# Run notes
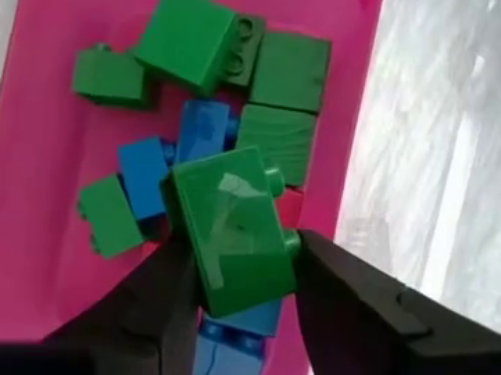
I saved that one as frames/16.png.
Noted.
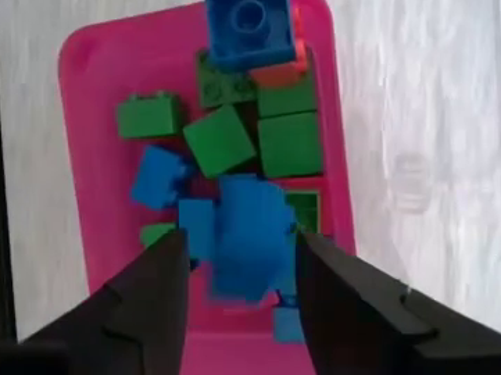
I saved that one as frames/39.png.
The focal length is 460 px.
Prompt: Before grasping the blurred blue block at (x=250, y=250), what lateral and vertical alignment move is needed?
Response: Right by 13 mm / down by 53 mm.

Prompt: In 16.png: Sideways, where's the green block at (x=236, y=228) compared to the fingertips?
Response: Left by 3 mm.

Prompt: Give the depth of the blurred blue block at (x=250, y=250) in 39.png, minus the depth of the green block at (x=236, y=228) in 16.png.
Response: 122 mm.

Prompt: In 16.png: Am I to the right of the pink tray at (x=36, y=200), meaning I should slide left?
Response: Yes.

